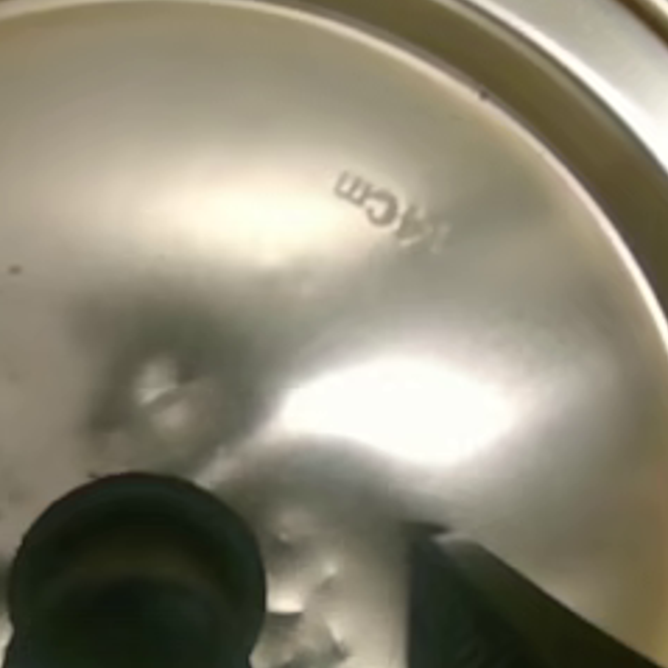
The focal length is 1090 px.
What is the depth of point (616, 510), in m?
0.127
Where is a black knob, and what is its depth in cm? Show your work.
Position in the image: (132, 633)
Edge pixels: (11, 631), (253, 651)
Span in the image = √((253 − 11)² + (651 − 631)²) = 243 px
True span ≈ 2.3 cm
Depth = focal length × true span ÷ span in the image = 1090 × 2.3 ÷ 243 = 10.3 cm
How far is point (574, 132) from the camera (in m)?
0.121
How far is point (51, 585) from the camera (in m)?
0.103
